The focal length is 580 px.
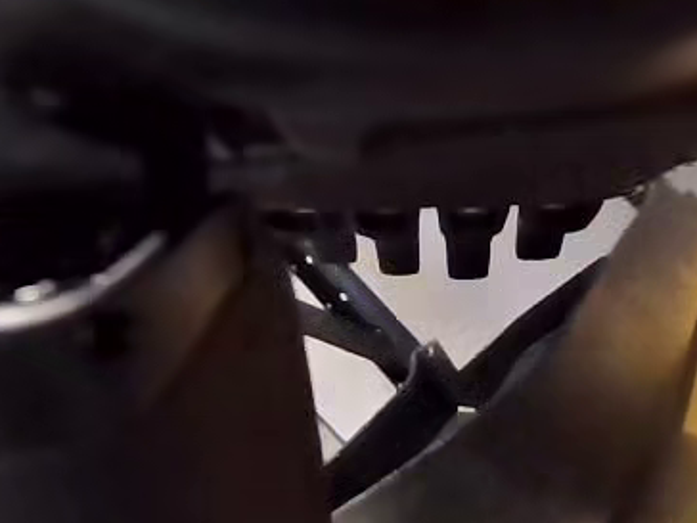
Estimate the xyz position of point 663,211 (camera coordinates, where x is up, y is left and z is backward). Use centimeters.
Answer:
(1.5, -9.9, -18.1)

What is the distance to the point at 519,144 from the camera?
0.062 meters

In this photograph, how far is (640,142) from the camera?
0.062 metres

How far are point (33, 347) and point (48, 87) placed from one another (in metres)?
0.024

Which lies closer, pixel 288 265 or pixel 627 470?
pixel 288 265

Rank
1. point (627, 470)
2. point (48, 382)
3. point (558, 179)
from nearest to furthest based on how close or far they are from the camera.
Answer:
point (48, 382) → point (558, 179) → point (627, 470)

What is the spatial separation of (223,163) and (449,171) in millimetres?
24

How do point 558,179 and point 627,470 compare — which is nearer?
point 558,179

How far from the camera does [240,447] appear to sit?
2.30 inches

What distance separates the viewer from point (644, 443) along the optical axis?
0.125 m

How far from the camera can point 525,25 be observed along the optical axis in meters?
0.054

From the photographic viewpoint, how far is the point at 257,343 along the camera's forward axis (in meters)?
0.062

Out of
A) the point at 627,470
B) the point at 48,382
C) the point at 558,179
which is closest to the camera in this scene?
the point at 48,382

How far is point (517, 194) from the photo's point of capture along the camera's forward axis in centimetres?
7.0

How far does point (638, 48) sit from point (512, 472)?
0.305 ft

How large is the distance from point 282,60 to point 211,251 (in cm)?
1.9

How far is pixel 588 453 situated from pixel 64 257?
11.3 centimetres

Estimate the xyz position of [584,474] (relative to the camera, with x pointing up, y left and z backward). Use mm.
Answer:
(-47, -52, -121)

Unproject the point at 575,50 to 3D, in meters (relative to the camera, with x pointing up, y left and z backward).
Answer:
(0.019, -0.021, -0.055)

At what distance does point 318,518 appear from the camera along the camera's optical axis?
7.0cm

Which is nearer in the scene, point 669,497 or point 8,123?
point 8,123

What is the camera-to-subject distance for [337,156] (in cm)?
6.3
